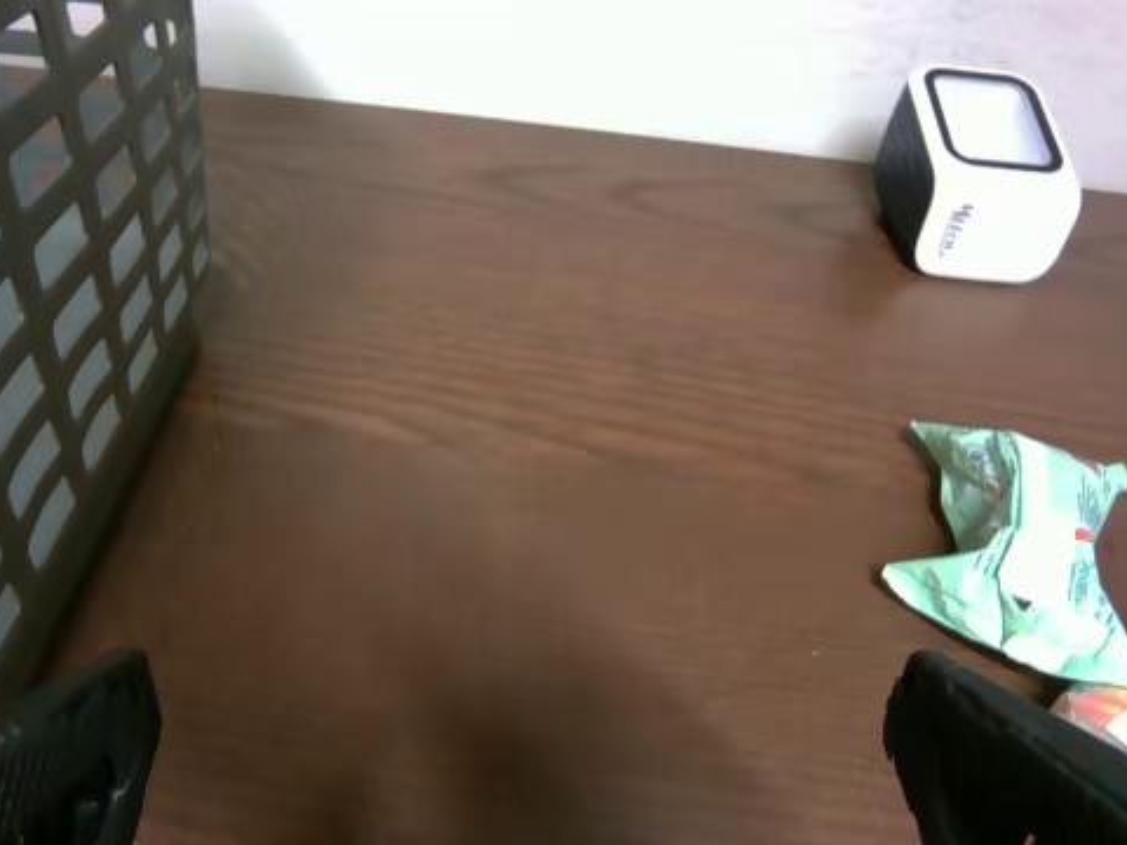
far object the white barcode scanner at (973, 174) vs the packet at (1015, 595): The white barcode scanner
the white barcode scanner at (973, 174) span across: 0.117 m
